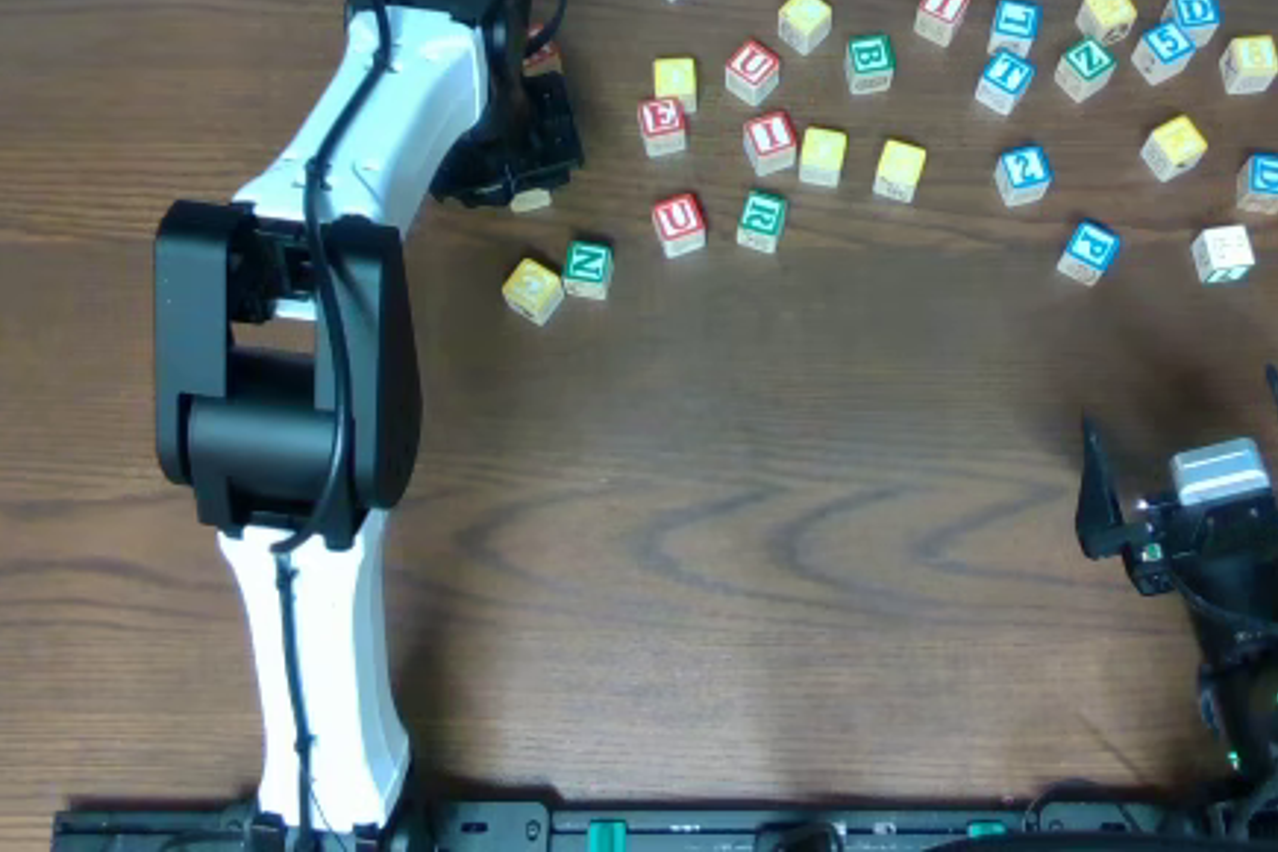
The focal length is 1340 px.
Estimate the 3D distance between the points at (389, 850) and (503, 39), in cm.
42.2
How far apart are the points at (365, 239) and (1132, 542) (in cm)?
42.7
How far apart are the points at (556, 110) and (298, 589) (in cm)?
39.1
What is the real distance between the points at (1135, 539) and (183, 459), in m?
0.471
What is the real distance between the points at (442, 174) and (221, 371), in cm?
34.9
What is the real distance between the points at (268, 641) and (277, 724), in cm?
5.5
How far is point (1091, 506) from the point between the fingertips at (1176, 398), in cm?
8.7
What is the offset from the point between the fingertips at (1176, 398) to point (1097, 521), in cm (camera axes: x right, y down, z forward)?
-5.6, 6.4, -4.0
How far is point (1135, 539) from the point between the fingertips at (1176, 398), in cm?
9.7
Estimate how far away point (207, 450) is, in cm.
54.6
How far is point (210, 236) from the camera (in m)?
0.526
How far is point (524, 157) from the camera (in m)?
0.854
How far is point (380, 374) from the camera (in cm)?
53.7
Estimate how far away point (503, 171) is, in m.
0.858
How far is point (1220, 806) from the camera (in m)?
0.670
